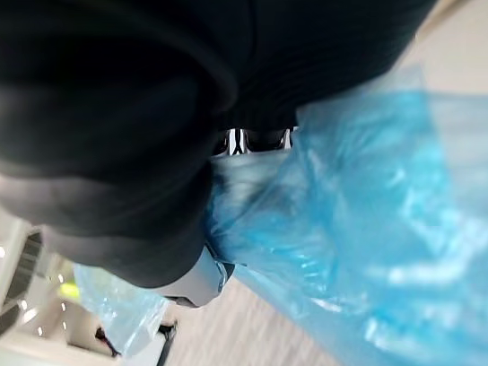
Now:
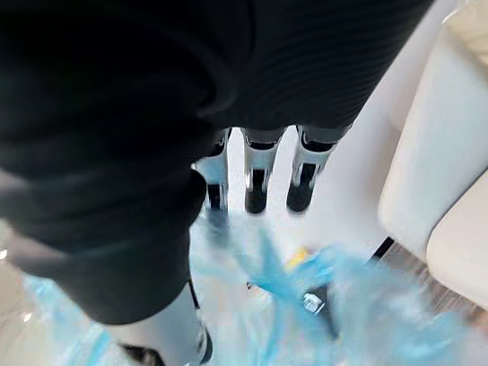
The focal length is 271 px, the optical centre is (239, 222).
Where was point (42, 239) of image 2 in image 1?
on the gripper
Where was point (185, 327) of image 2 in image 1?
moved
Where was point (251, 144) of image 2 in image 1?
on the gripper
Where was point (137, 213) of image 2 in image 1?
on the gripper
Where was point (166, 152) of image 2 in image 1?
on the gripper
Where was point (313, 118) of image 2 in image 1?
on the gripper
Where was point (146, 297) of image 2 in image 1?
on the gripper
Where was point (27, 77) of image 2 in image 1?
on the gripper
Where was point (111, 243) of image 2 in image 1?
on the gripper
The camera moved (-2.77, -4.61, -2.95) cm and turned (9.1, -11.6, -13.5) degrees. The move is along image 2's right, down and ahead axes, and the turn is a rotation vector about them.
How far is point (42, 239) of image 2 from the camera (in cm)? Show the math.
Match in image 1: it moves with the camera, so can't triangulate
Depth ≈ 7.5 cm
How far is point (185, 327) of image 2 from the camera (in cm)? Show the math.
Match in image 1: it moved, so can't triangulate
Depth ≈ 21.3 cm
